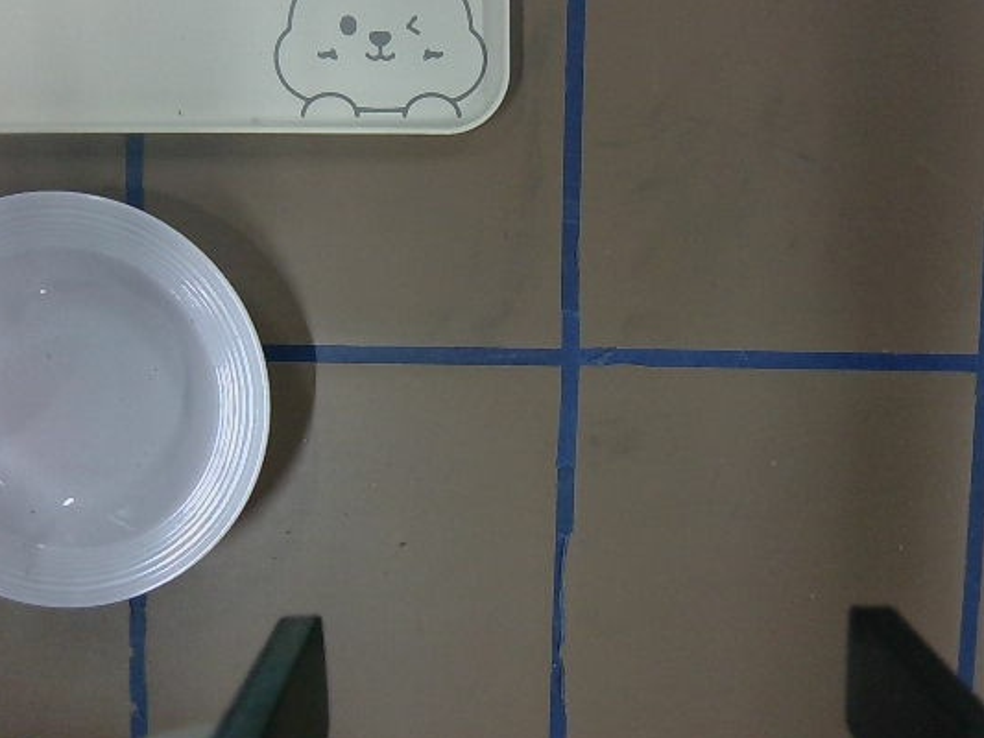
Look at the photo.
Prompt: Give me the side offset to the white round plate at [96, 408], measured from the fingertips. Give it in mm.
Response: 250 millimeters to the left.

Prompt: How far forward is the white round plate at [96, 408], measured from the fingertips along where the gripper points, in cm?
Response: 32.1 centimeters.

